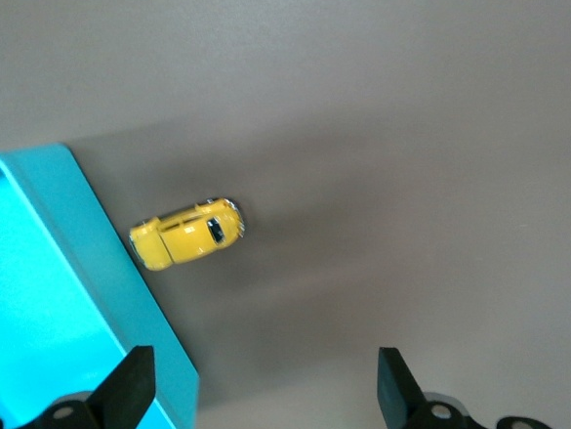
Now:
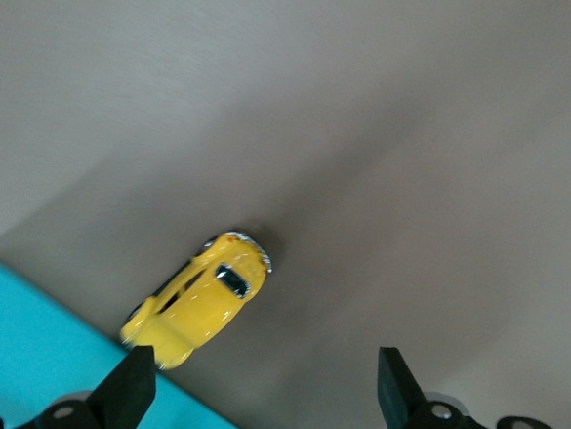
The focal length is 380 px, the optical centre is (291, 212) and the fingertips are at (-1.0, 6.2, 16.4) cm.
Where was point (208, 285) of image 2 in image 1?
[199, 227]
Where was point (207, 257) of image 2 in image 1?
[205, 209]
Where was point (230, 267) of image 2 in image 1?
[218, 222]
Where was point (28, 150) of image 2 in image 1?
[125, 94]
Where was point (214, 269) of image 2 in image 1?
[207, 219]
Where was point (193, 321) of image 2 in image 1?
[180, 246]
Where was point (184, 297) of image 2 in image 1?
[181, 228]
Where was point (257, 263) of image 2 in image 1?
[235, 227]
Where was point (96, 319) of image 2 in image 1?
[116, 218]
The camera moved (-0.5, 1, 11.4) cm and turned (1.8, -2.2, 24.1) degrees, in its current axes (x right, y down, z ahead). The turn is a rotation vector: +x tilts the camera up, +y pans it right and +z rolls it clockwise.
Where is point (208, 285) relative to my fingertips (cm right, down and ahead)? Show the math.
In image 1: (199, 227)
Lens distortion: small
With the camera's turn undone = (199, 227) rotated by (-1.8, 2.2, -24.1) degrees = (230, 272)
Parallax in x = 230 − 208 = 22 px
Pixels from centre = 230 − 291 = -61 px
Depth = (focal length × move right − pixels from centre × move ahead) / parallax = (380 × (-0.5) − (-61) × 11.4) / 22 = (-190 − (-695.4)) / 22 = 505.4 / 22 = 23.0 cm
Right of the camera = (x − centre x) × depth / focal length = (208 − 291) × 23.0 / 380 = -5.0 cm
Down from the camera = (y − centre y) × depth / focal length = (285 − 212) × 23.0 / 380 = 4.4 cm
From the fingertips = (right, down, depth) − fingertips = (-5.0, 4.4, 23.0) − (-1.0, 6.2, 16.4) = (-4.0, -1.8, 6.6) cm
Between the fingers? no
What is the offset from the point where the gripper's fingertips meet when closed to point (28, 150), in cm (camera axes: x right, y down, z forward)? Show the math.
In image 1: (125, 94)
Lens distortion: small
With the camera's turn undone = (125, 94) rotated by (-1.8, 2.2, -24.1) degrees = (112, 181)
Parallax in x = 112 − 28 = 84 px
Pixels from centre = 112 − 291 = -179 px
Depth = (focal length × move right − pixels from centre × move ahead) / parallax = (380 × (-0.5) − (-179) × 11.4) / 84 = (-190 − (-2040.6)) / 84 = 1850.6 / 84 = 22.0 cm
Right of the camera ≈ -15.4 cm
Down from the camera ≈ -3.7 cm
From the fingertips = (right, down, depth) − fingertips = (-15.4, -3.7, 22.0) − (-1.0, 6.2, 16.4) = (-14.4, -9.9, 5.6) cm
Between the fingers? no
